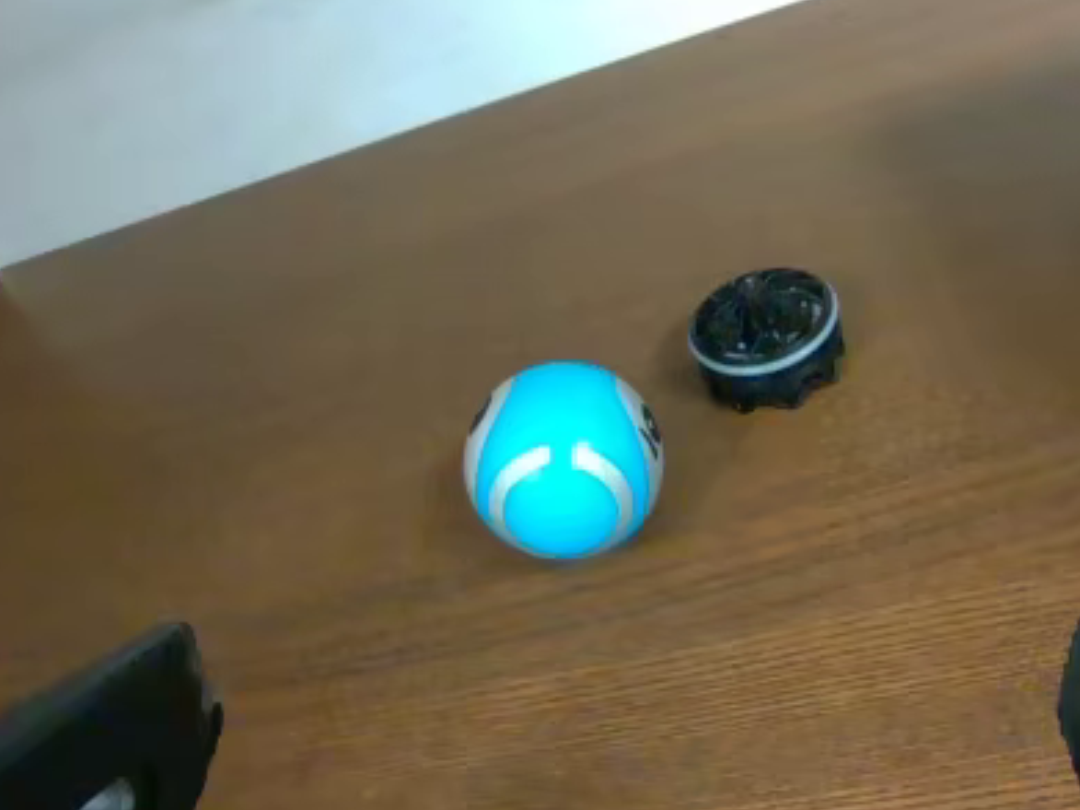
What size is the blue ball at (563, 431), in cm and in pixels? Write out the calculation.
Actual span ≈ 5.7 cm
Edges: (563, 360), (563, 557)
Span in pixels = 557 - 360 = 197 px
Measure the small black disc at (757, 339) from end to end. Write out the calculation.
Actual span ≈ 5.2 cm
Edges: (688, 344), (840, 334)
Span in pixels = sqrt((840 - 688)^2 + (344 - 334)^2) = 152 px
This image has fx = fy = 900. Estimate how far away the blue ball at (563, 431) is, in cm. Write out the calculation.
Distance = focal length * actual span / span in pixels = 900 * 5.7 / 197 = 26.0 cm
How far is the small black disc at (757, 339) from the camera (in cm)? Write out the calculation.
Distance = focal length * actual span / span in pixels = 900 * 5.2 / 152 = 30.8 cm
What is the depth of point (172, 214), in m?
0.638
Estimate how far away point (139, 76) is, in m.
0.583
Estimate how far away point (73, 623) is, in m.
0.341
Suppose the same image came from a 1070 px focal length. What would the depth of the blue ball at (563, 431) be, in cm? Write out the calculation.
Distance = focal length * actual span / span in pixels = 1070 * 5.7 / 197 = 31.0 cm
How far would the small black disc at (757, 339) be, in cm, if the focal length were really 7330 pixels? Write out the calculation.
Distance = focal length * actual span / span in pixels = 7330 * 5.2 / 152 = 250.8 cm
